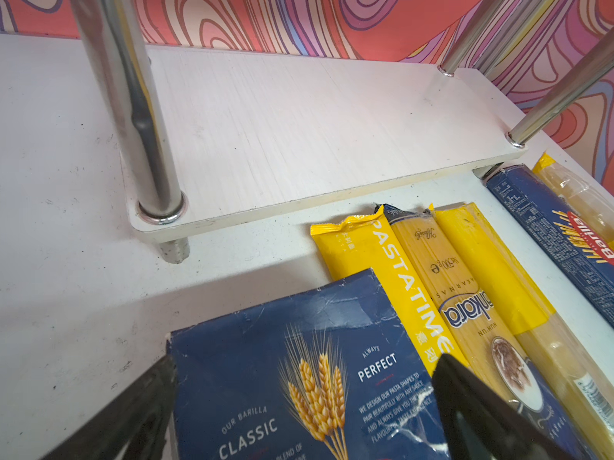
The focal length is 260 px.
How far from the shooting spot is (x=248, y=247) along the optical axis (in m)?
0.250

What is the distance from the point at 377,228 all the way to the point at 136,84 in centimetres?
22.1

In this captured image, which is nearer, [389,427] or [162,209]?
[389,427]

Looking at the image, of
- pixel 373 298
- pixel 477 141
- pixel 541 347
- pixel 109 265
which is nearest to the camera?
pixel 373 298

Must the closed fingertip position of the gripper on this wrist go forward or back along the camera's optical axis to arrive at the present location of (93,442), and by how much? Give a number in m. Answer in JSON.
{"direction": "back", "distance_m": 0.033}

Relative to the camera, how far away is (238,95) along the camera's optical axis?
0.257 metres

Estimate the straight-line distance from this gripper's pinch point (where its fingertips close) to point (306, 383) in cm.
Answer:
5.7

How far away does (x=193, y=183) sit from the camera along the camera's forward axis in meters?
0.192

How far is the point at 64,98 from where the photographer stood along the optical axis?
11.00 inches

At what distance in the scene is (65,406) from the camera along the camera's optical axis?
0.535 feet

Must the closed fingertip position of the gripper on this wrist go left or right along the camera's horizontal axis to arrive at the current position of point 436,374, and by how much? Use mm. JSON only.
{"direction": "right", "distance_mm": 48}

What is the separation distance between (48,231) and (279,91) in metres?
0.238

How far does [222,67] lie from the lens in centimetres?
27.1

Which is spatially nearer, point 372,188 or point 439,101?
point 372,188

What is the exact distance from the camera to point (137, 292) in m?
0.205

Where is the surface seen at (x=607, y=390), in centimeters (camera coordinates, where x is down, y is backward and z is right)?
(14.0, -24.6, 27.9)

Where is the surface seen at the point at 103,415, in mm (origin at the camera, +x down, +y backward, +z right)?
(45, -69, -53)

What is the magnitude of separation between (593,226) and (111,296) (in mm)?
590

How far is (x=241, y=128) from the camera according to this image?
0.766 ft

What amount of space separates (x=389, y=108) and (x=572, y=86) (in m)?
0.213

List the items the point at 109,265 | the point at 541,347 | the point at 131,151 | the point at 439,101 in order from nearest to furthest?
1. the point at 131,151
2. the point at 109,265
3. the point at 541,347
4. the point at 439,101

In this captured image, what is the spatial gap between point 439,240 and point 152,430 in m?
0.292

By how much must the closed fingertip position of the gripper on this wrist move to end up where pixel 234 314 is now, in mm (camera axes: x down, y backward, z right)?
(-3, -56, -41)

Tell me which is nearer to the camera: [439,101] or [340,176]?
[340,176]

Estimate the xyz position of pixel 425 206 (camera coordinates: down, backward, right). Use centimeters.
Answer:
(-3.0, -35.1, 16.0)

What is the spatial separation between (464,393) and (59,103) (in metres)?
0.407

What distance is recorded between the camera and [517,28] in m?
0.641
